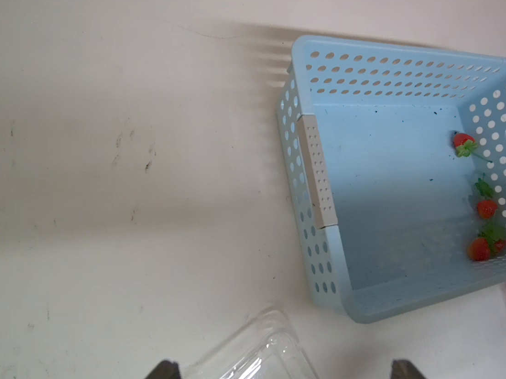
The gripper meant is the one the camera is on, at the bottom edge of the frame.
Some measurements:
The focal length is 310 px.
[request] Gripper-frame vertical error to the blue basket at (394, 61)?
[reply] Move 6.7cm up.
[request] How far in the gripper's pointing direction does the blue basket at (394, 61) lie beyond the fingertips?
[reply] Roughly 26.4cm ahead of the tips.
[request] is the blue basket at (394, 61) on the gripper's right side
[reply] Yes
